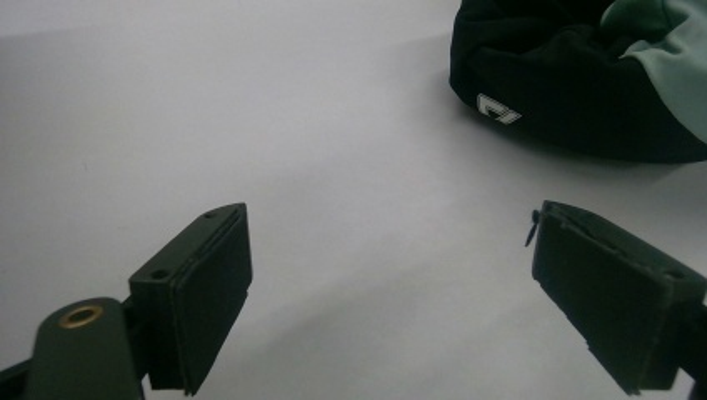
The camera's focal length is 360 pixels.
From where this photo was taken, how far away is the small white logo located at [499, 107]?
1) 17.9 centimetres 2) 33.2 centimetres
1
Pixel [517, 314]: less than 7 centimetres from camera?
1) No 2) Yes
1
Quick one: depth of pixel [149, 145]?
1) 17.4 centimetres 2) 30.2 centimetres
1
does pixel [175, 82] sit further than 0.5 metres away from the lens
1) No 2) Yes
1
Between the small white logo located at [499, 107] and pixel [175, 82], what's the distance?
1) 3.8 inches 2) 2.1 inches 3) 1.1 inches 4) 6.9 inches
4
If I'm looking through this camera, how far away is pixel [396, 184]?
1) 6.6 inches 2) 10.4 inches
1
